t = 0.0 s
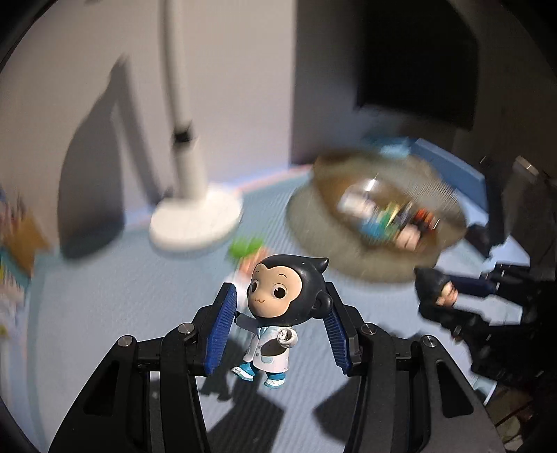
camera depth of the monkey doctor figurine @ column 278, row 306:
9.3 cm
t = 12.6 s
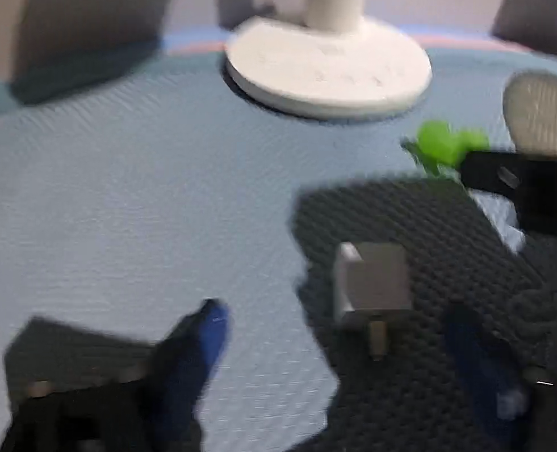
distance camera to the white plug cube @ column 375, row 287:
11.8 cm
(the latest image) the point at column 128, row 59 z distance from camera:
25.4 cm
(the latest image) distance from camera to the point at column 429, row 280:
14.4 cm
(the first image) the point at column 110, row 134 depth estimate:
25.5 cm
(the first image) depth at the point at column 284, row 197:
37.0 cm
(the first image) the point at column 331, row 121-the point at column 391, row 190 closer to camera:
the point at column 391, row 190
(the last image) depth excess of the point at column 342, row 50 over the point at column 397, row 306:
11.5 cm
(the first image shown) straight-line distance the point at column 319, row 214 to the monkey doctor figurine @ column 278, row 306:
25.9 cm
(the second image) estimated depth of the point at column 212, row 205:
16.9 cm
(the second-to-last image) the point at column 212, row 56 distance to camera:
25.8 cm
